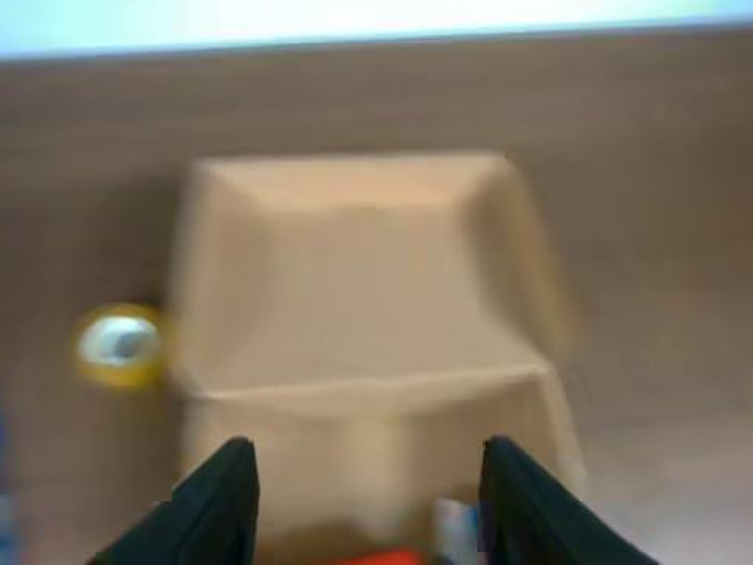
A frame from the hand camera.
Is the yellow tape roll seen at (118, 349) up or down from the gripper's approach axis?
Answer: down
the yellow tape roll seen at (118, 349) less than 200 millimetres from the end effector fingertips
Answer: no
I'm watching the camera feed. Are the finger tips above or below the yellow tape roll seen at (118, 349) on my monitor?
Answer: below
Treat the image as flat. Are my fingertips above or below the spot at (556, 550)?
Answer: above
